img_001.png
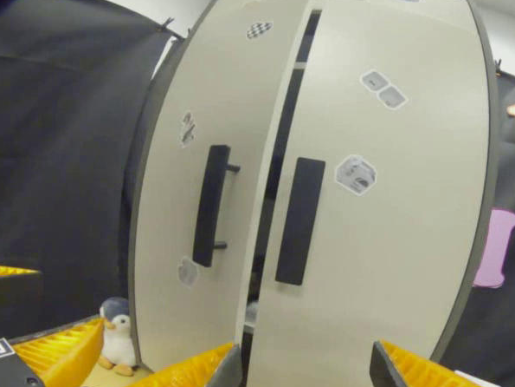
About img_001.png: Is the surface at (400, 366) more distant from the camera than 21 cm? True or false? false
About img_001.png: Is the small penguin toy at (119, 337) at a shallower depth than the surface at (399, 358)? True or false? false
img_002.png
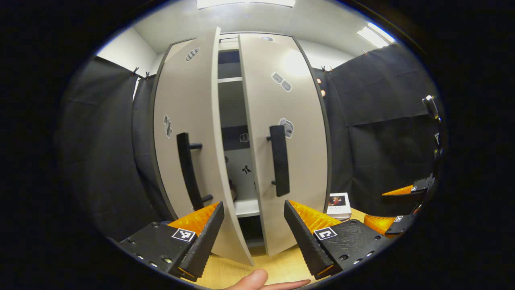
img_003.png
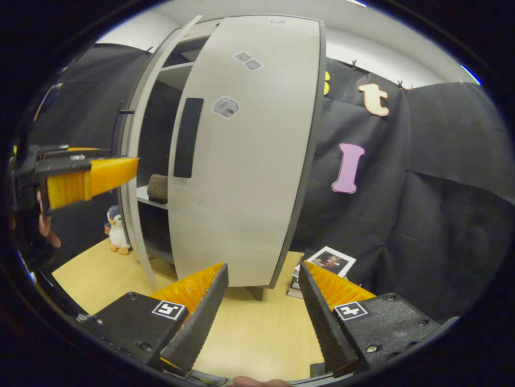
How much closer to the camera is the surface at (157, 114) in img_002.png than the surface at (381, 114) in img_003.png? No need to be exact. 48 cm
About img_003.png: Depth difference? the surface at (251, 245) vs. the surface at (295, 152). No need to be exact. 5 cm
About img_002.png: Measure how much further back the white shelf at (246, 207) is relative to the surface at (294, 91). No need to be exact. 7 cm
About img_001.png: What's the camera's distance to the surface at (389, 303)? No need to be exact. 25 cm
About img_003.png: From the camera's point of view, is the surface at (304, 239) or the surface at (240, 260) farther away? the surface at (304, 239)
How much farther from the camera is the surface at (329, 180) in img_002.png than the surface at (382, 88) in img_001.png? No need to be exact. 4 cm
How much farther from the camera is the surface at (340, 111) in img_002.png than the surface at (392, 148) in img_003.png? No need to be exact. 22 cm
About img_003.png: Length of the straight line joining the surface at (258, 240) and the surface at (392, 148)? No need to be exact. 102 cm
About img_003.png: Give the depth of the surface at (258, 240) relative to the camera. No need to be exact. 32 cm
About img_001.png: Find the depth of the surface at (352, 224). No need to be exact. 27 cm
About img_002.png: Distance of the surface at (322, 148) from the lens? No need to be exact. 31 cm
